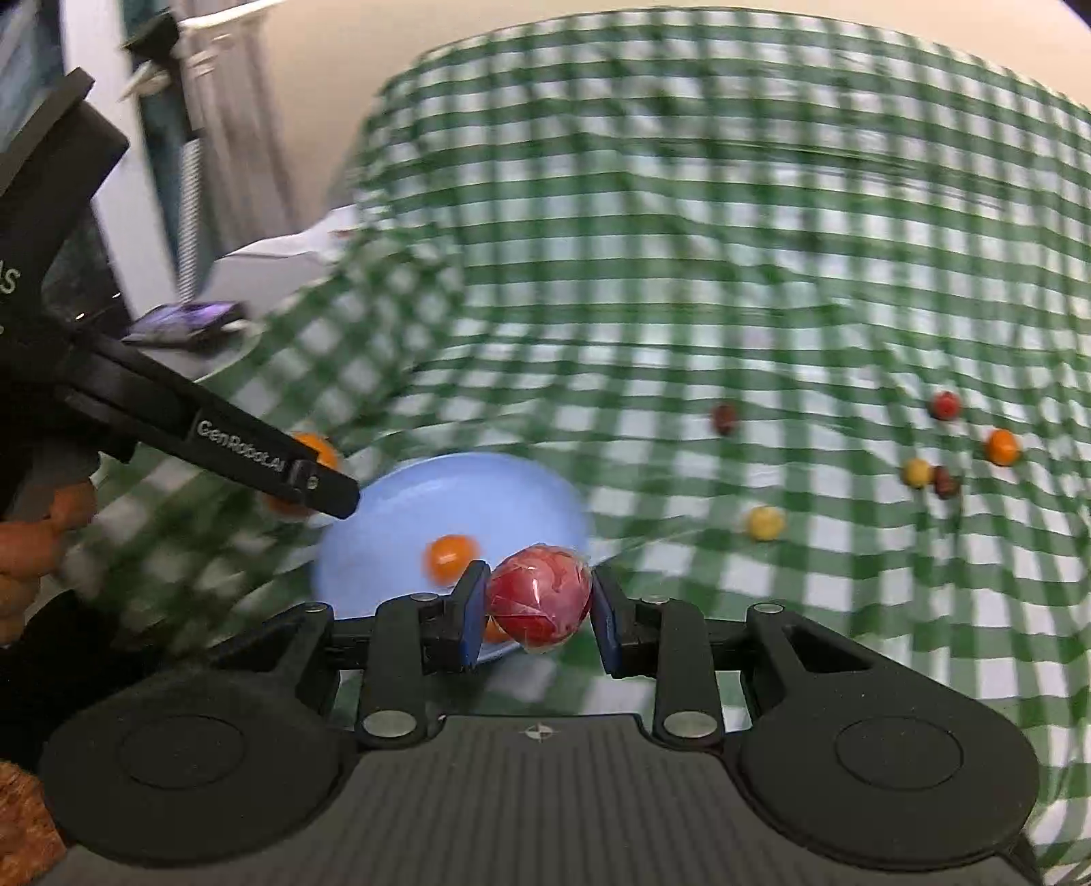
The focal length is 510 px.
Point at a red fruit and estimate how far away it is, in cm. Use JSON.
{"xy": [539, 591], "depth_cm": 12.8}
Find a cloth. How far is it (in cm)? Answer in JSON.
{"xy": [619, 223], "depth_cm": 59.8}
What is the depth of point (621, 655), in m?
0.096
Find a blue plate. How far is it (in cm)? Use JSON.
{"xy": [505, 503], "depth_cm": 40.6}
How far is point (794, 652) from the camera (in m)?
0.072
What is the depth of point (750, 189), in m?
0.543
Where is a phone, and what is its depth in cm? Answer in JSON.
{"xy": [191, 324], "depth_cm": 39.9}
